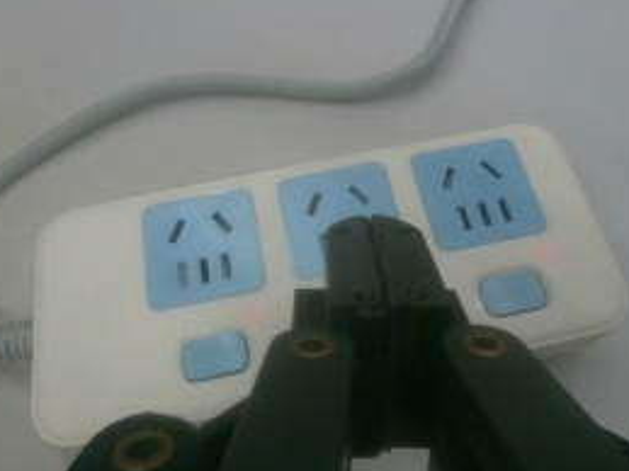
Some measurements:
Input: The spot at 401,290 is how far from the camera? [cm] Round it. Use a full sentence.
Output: The spot at 401,290 sits 8 centimetres from the camera.
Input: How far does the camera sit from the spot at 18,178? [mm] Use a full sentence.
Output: Measured from the camera, the spot at 18,178 is 203 millimetres away.
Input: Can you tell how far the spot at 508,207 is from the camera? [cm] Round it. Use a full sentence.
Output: The distance from the camera to the spot at 508,207 is 16 centimetres.
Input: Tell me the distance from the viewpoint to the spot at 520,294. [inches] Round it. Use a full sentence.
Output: The range from the camera to the spot at 520,294 is 6 inches.
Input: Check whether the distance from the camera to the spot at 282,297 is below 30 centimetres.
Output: Yep
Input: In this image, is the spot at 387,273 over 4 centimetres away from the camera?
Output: Yep
